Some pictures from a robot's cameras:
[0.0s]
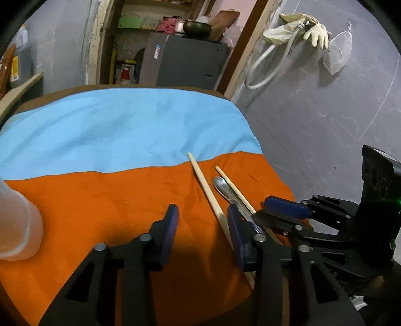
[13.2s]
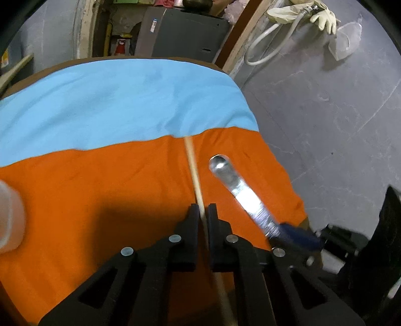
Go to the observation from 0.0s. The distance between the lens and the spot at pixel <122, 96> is 188 millimeters.
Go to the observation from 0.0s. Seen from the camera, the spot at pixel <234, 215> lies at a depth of 101 millimeters.
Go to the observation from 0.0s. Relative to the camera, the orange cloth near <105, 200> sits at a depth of 116 millimeters.
